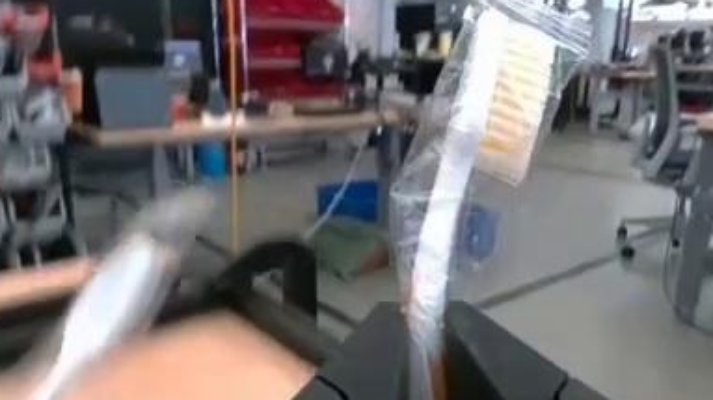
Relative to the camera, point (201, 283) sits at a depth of 0.48 meters.
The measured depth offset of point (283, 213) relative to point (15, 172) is 1.63 meters.
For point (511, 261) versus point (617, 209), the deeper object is point (617, 209).
